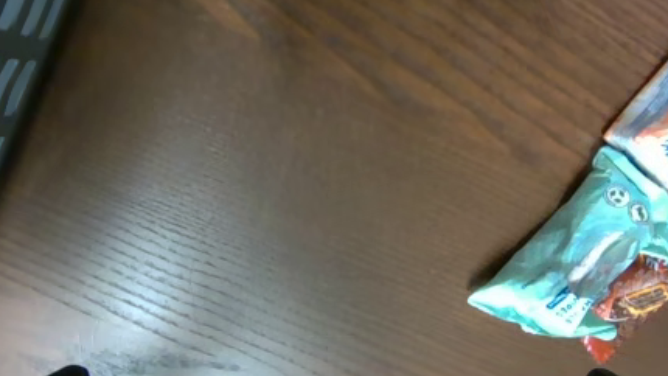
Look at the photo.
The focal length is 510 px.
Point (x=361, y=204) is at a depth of 11.8 in.
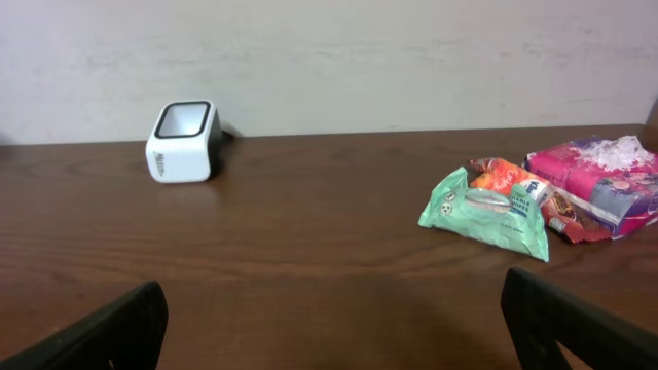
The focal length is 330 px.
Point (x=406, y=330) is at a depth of 10.5 in.
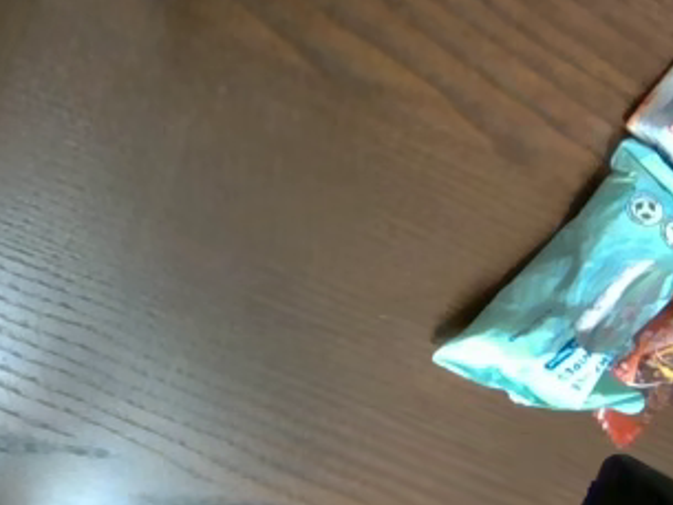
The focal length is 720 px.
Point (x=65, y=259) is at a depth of 10.9 in.
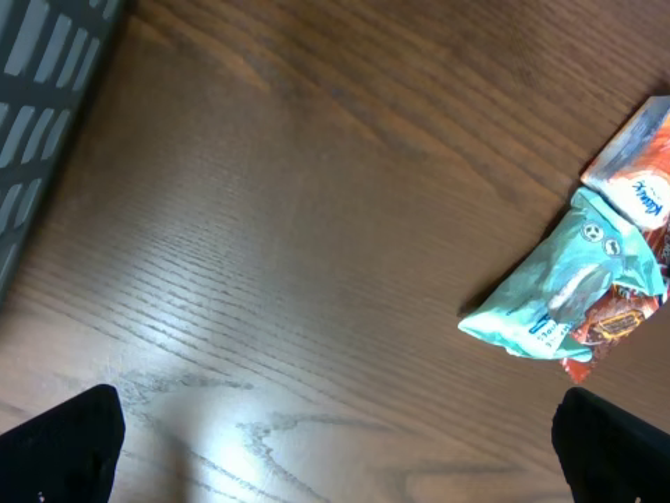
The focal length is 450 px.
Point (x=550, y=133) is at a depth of 11.8 in.
